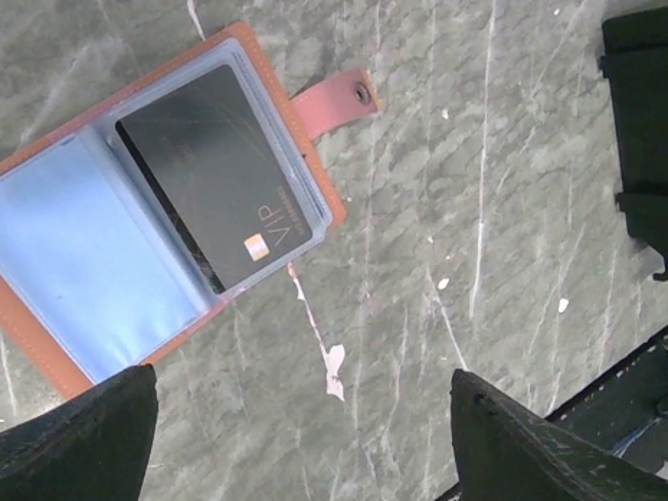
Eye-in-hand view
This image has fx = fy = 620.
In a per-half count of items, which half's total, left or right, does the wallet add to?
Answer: left
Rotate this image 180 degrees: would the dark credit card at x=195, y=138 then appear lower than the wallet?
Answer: yes
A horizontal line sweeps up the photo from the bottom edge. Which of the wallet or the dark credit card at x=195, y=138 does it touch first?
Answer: the wallet
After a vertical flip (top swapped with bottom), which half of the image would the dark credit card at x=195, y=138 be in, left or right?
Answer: left
